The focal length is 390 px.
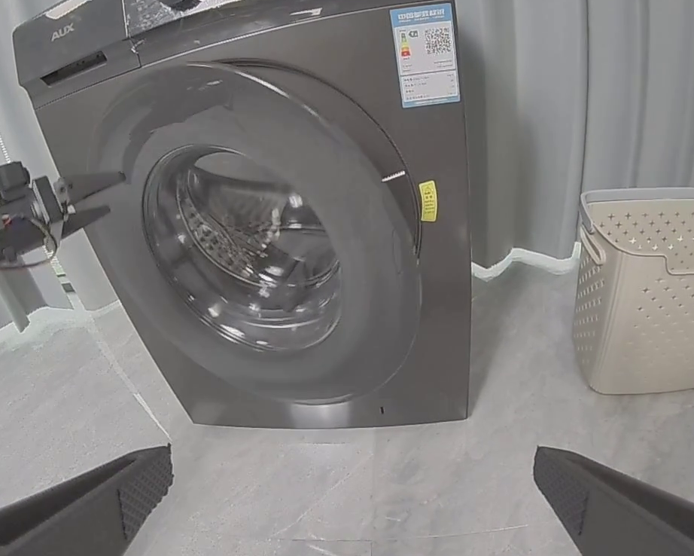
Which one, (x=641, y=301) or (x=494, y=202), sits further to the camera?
(x=494, y=202)

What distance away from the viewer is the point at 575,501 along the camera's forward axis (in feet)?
0.268

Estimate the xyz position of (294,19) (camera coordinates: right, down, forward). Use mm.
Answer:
(-57, -281, 370)

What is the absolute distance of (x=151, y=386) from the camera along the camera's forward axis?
982mm

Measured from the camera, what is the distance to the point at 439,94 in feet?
1.335

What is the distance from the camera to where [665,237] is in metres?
0.713

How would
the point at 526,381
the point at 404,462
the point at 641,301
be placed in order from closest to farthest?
the point at 641,301
the point at 404,462
the point at 526,381

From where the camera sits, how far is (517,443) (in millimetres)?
677

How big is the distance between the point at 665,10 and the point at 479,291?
0.929m

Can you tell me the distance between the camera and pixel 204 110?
1.429 feet

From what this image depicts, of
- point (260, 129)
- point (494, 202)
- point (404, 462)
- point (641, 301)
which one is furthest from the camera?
point (494, 202)

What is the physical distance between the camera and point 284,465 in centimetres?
73.3

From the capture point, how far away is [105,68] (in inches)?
16.00

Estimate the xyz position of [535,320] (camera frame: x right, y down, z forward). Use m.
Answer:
(0.482, 0.112, 0.941)

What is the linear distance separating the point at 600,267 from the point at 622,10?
2.304ft

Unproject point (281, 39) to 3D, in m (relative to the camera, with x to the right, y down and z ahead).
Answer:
(-0.073, -0.264, 0.384)

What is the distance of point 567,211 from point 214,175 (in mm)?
972

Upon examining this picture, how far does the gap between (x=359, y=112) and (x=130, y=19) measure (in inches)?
11.87

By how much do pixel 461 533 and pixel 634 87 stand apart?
1118mm

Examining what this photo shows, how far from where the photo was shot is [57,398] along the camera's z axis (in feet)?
3.193

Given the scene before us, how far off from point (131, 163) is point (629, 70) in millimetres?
1160

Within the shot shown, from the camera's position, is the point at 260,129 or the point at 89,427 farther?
the point at 89,427

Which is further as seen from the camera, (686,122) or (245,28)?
(686,122)
